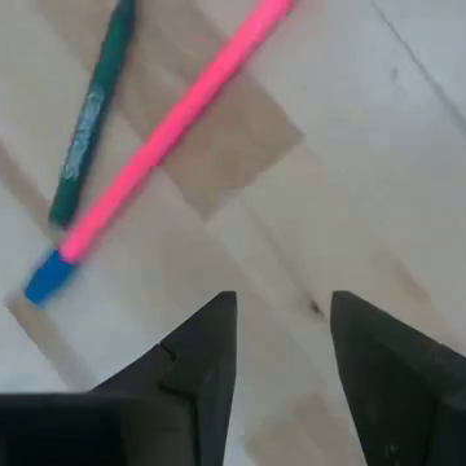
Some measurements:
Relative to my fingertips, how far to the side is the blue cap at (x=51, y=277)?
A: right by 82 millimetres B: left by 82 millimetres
B
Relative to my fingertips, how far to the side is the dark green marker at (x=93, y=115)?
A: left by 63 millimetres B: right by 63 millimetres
A
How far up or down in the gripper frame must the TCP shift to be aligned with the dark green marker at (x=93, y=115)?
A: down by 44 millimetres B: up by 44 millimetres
B
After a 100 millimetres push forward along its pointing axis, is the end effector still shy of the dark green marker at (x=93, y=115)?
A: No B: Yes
A
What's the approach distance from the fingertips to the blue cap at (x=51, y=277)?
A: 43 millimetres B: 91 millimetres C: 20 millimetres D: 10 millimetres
A
